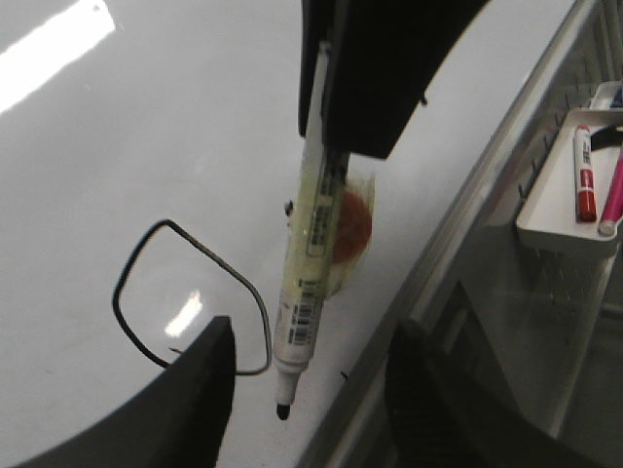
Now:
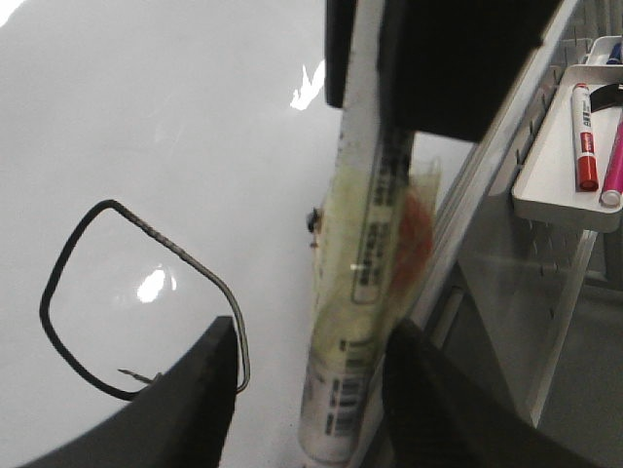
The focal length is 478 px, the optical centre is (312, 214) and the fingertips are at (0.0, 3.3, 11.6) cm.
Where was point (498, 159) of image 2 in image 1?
[488, 190]
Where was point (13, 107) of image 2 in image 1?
[95, 148]
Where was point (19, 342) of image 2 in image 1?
[97, 324]
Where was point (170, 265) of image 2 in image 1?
[211, 270]
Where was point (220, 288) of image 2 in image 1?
[249, 289]
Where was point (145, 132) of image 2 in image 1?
[191, 167]
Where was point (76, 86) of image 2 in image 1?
[141, 132]
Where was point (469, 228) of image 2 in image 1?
[462, 248]
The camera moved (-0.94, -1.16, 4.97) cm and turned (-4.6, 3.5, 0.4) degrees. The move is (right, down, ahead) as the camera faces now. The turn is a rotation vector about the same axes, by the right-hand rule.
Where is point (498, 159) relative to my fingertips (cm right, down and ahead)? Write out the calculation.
Match in image 1: (488, 190)
Lens distortion: small
Without the rotation = (488, 190) rotated by (4.6, -3.5, -0.4) degrees = (456, 151)
Shift in x = 456 - 498 = -42 px
Pixels from centre = 456 - 312 = 144 px
Depth = (focal length × move right - pixels from centre × move ahead) / shift = (478 × (-0.94) - 144 × 4.97) / (-42) = (-449.32 - 715.68) / (-42) = -1165 / (-42) = 27.7 cm
Right of the camera = (x - centre x) × depth / focal length = (498 - 312) × 27.7 / 478 = 10.8 cm
Down from the camera = (y - centre y) × depth / focal length = (159 - 214) × 27.7 / 478 = -3.2 cm
Offset = (right, down, depth) - fingertips = (10.8, -3.2, 27.7) - (0.0, 3.3, 11.6) = (10.8, -6.5, 16.1) cm
If I closed now, would that point be between the fingertips? no
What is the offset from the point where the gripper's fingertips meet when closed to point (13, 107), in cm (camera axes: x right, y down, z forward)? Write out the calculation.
Match in image 1: (95, 148)
Lens distortion: small
Without the rotation = (95, 148) rotated by (4.6, -3.5, -0.4) degrees = (55, 107)
Shift in x = 55 - 13 = 42 px
Pixels from centre = 55 - 312 = -257 px
Depth = (focal length × move right - pixels from centre × move ahead) / shift = (478 × (-0.94) - (-257) × 4.97) / 42 = (-449.32 - (-1277.29)) / 42 = 827.97 / 42 = 19.7 cm
Right of the camera ≈ -12.1 cm
Down from the camera ≈ -4.4 cm
Offset = (right, down, depth) - fingertips = (-12.1, -4.4, 19.7) - (0.0, 3.3, 11.6) = (-12.1, -7.7, 8.1) cm
If I closed now, would that point be between the fingertips? no
